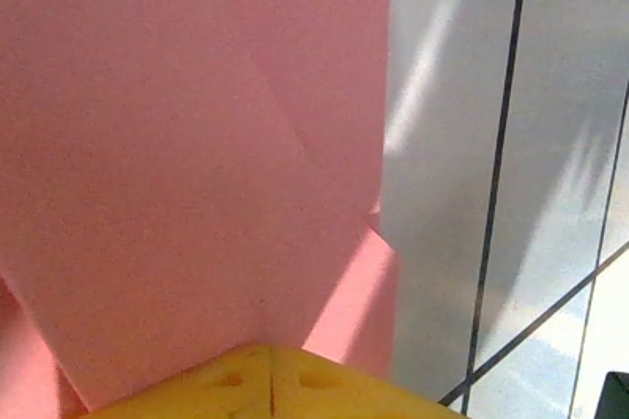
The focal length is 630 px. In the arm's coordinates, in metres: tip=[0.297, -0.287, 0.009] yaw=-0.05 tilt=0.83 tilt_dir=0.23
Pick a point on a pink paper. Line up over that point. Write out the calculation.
Pink paper: at (52, 33)
Going straight down, the gripper lands at: (259, 376)
Gap right in the image ≈ -0.030 m
Gap up in the image ≈ 0.053 m
Image right, in the arm's axes = (cos(yaw), sin(yaw)) = (cos(-0.05), sin(-0.05)) = (0.999, -0.050)
Image up, in the arm's axes = (-sin(yaw), cos(yaw)) = (0.050, 0.999)
Move = gap right × image right + gap up × image up = -0.030 × (0.999, -0.050) + 0.053 × (0.050, 0.999) = (-0.027, 0.054) m
Goal = tip + move = (0.297, -0.287) + (-0.027, 0.054) = (0.270, -0.233) m
Length of the move = √((-0.027)² + 0.054²) = 0.060 m
Lined up before the move (within 0.02 m)? 0.060 ≥ 0.02, so no
